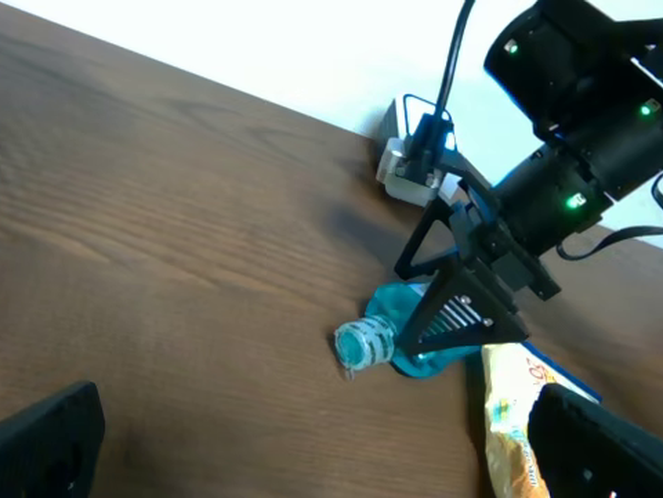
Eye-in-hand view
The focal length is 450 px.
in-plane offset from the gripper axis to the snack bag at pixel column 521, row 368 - Right 15.1 cm; down 14.6 cm.
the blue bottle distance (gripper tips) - 21.1 cm.
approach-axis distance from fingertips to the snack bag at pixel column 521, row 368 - 18.2 cm.
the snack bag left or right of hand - Right.
